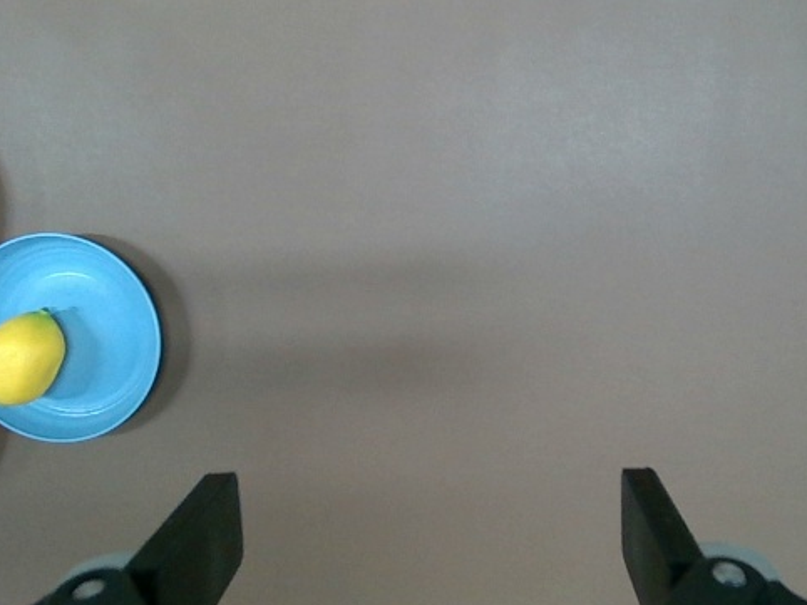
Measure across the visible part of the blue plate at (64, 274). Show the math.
True size ≈ 19.9 cm
Edge pixels: (8, 241), (104, 433)
Size in pixels = sqrt((104 - 8)^2 + (433 - 241)^2) = 215 px
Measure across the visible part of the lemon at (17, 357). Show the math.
True size ≈ 6.9 cm
Edge pixels: (1, 325), (37, 396)
Size in pixels = sqrt((37 - 1)^2 + (396 - 325)^2) = 80 px
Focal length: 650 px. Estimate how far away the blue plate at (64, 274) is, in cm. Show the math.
Depth = focal length * true size / size in pixels = 650 * 19.9 / 215 = 60.2 cm
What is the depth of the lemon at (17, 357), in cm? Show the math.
Depth = focal length * true size / size in pixels = 650 * 6.9 / 80 = 56.1 cm
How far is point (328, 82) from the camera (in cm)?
59.3
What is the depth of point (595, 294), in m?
0.604
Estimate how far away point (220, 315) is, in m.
0.616
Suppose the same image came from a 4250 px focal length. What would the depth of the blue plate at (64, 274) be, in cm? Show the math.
Depth = focal length * true size / size in pixels = 4250 * 19.9 / 215 = 393.4 cm
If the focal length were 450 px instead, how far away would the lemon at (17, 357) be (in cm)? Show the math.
Depth = focal length * true size / size in pixels = 450 * 6.9 / 80 = 38.8 cm
